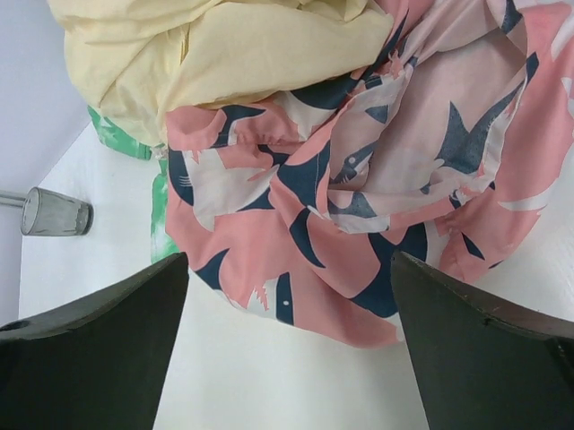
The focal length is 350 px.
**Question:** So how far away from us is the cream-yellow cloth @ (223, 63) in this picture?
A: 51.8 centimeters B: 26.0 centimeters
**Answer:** B

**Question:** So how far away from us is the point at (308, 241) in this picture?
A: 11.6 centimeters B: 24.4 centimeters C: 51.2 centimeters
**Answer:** B

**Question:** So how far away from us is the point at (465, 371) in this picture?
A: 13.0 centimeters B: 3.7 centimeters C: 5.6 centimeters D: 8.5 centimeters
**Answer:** D

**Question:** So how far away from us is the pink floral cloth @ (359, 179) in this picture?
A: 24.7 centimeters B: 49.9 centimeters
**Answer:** A

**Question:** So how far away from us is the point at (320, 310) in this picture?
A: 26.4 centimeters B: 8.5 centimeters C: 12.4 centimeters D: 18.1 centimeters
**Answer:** A

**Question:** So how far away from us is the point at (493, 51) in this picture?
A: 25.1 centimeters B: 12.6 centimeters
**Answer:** A

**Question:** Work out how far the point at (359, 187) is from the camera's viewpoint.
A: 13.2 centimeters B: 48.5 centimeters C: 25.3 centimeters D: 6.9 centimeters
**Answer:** C

